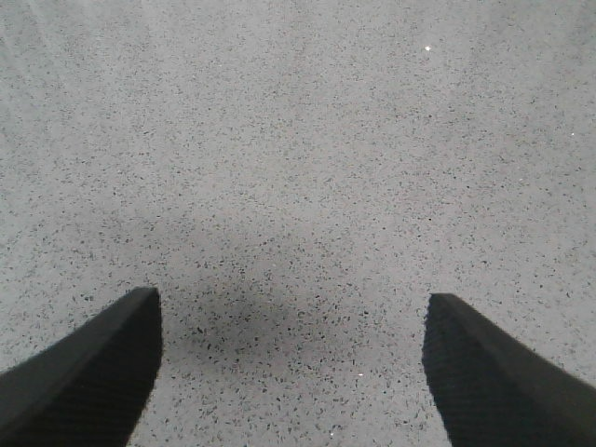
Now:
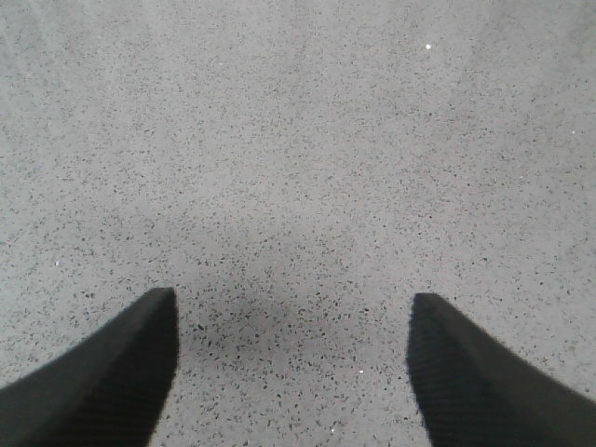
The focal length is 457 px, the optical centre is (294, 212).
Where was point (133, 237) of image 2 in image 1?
[132, 240]
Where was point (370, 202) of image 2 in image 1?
[369, 204]
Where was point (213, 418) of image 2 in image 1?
[212, 422]
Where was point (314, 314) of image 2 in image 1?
[313, 317]
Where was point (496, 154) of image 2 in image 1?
[496, 156]
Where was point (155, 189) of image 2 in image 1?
[155, 191]
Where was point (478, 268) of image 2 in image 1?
[477, 271]
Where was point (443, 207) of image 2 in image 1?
[443, 209]
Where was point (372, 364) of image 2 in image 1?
[372, 367]
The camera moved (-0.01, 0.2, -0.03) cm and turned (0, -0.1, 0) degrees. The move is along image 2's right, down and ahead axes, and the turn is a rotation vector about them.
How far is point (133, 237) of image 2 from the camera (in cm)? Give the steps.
Match in image 1: (132, 240)
Lens distortion: small
Corrected for the turn = (132, 240) rotated by (0, 0.1, 0) degrees = (133, 240)
Disparity in y = 240 - 237 = 3 px, too small to triangulate
Depth by eye ~ 35.8 cm
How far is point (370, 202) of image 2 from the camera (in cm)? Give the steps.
Match in image 1: (369, 204)
Lens distortion: small
Corrected for the turn = (369, 204) rotated by (0, 0.1, 0) degrees = (370, 204)
Disparity in y = 204 - 202 = 2 px, too small to triangulate
Depth by eye ~ 38.5 cm
